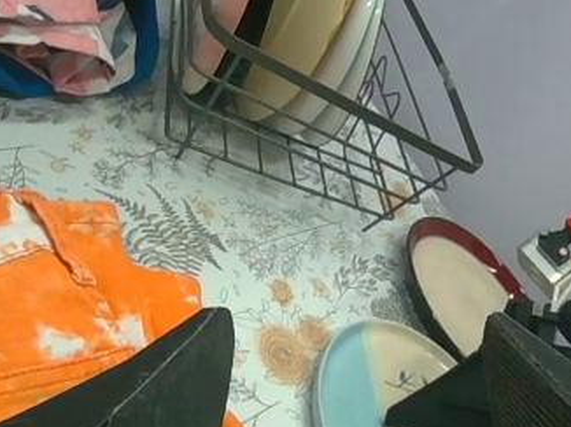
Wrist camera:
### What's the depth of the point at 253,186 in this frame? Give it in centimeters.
It's 56.2 cm away.

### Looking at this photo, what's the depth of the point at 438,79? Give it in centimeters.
Its depth is about 81.6 cm.

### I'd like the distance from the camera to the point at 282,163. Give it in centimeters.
Roughly 61.4 cm.

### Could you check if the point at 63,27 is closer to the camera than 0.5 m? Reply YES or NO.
YES.

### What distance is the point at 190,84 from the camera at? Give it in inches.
About 20.0 in from the camera.

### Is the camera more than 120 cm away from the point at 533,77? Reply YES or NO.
NO.

